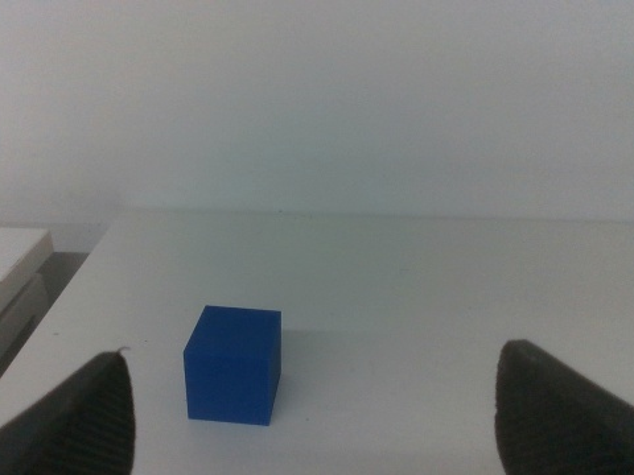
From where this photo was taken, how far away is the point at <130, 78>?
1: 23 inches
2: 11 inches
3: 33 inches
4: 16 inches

1

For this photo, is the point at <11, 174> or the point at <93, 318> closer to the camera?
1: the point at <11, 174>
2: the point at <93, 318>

2

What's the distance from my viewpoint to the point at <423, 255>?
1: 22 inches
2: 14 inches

1

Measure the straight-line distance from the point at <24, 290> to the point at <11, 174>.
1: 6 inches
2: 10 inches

1

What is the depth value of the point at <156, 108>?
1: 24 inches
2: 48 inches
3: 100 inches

1

